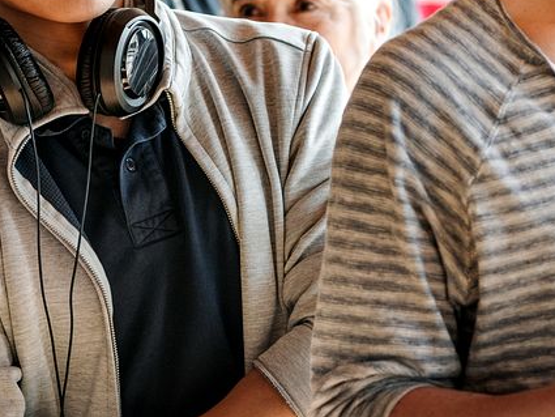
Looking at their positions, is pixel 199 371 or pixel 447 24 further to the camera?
pixel 199 371

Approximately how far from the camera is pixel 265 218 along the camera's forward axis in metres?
1.36

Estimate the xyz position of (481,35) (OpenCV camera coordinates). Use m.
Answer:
(0.17, -0.14, 1.11)

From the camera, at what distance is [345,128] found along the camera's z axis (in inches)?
43.8

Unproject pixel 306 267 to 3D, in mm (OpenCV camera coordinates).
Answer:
(29, 58, 1358)

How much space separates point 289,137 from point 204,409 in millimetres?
286

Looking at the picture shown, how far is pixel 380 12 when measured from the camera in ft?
7.07

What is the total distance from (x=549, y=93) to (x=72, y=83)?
0.52 m

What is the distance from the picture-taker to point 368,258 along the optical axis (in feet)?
3.51

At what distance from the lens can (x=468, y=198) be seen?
1.05m

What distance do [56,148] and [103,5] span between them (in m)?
0.15

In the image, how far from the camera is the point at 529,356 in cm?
107

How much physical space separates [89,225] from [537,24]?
479mm

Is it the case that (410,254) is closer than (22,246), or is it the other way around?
(410,254)

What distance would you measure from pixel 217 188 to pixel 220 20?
0.76 ft

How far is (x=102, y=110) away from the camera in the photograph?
1.33 meters

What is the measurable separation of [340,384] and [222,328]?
297mm

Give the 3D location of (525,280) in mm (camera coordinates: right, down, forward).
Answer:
(193, 56, 1056)

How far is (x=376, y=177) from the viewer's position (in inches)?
42.4

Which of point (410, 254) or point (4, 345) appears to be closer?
point (410, 254)

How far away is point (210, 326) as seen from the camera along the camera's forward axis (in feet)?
4.42
